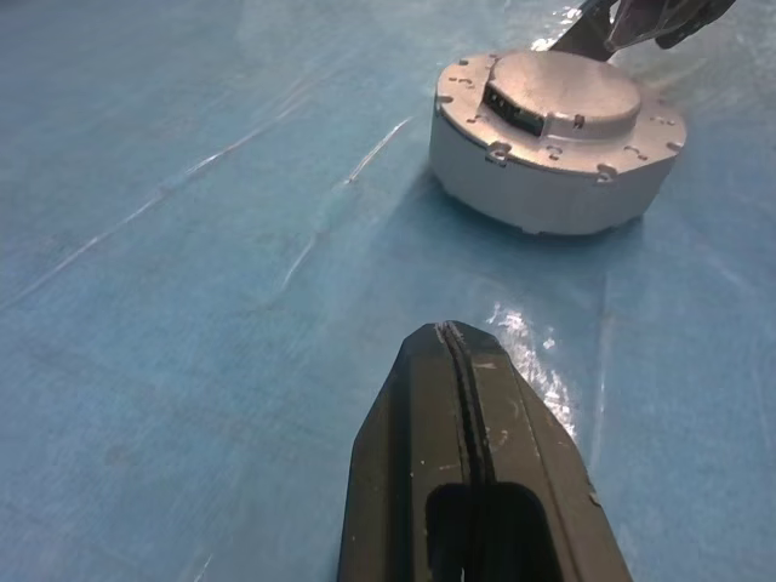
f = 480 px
Q1. How wide is the housing where the fingers would close on it?
A1. The real width of the housing is roughly 8.9cm.

Q2. Depth of the housing from the viewer?
A2. The range from the camera to the housing is 16.3cm.

